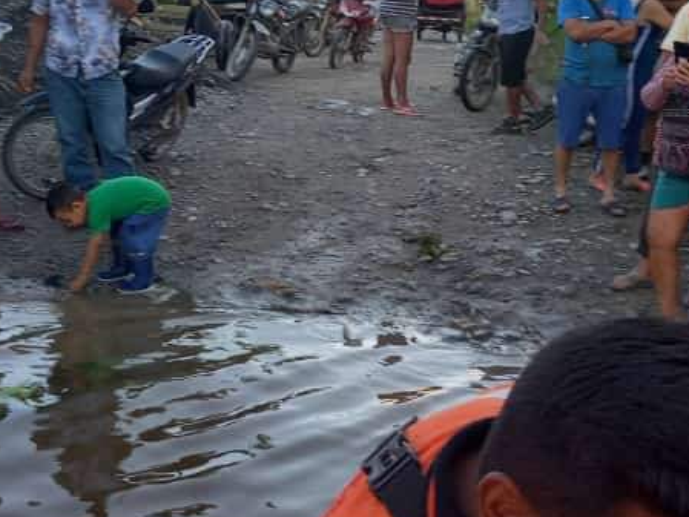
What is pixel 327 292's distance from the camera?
5506 millimetres

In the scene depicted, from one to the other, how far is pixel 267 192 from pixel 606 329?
6.53 meters

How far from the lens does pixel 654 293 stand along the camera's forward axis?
546cm

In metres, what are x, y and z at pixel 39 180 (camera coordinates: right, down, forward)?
(-2.17, -0.56, 7.21)

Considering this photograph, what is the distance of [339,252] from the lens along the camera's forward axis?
6.15 metres

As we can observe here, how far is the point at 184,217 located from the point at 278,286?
59.5 inches

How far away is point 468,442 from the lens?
0.99 m

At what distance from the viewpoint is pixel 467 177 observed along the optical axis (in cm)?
781

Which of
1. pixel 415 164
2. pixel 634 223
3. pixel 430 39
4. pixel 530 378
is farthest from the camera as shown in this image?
pixel 430 39

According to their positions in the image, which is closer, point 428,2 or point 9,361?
point 9,361

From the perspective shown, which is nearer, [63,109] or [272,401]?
[272,401]

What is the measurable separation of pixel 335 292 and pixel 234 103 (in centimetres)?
592

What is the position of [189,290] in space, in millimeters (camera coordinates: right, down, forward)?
(-838, 171, 5482)

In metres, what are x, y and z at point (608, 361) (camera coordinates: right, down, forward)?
(0.24, 0.09, 0.90)

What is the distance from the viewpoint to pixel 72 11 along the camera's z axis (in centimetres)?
583

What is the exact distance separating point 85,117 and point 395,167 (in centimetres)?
284

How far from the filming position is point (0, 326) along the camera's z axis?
4.87m

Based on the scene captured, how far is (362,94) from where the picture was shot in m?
12.0

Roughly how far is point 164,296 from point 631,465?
4.67m

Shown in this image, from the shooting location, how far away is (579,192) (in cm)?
723

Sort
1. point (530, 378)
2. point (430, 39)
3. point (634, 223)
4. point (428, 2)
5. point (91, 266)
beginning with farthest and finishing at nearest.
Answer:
point (430, 39) → point (428, 2) → point (634, 223) → point (91, 266) → point (530, 378)

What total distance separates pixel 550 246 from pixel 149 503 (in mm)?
3572

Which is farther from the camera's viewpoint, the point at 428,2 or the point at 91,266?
the point at 428,2
